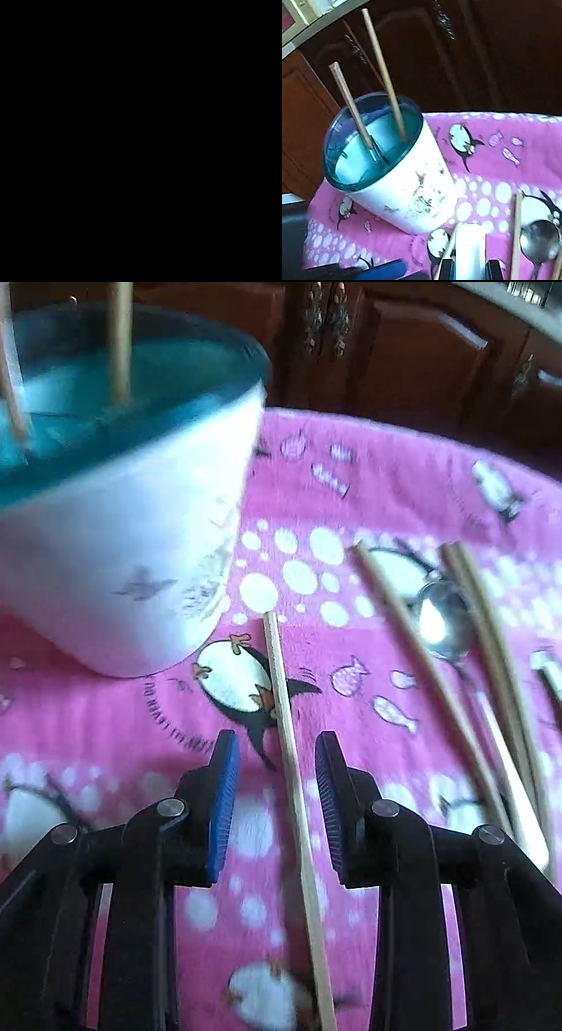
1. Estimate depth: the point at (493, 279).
The depth of the point at (493, 279) is 9.2 centimeters.
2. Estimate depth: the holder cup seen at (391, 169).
The depth of the holder cup seen at (391, 169) is 23.2 centimeters.
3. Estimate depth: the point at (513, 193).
The depth of the point at (513, 193) is 27.8 centimeters.
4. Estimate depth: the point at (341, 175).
The depth of the point at (341, 175) is 28.8 centimeters.
